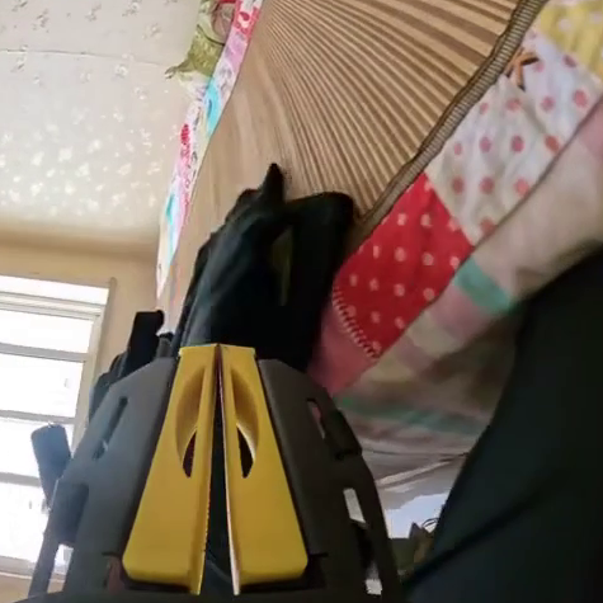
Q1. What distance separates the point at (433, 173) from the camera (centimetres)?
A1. Approximately 25.7 cm

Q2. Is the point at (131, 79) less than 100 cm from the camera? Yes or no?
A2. No

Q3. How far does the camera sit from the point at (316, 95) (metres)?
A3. Approximately 0.485 m

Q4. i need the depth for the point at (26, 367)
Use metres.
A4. Approximately 2.098 m

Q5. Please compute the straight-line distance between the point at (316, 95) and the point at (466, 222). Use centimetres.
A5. Approximately 36.1 cm

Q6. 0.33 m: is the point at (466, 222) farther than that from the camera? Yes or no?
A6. No

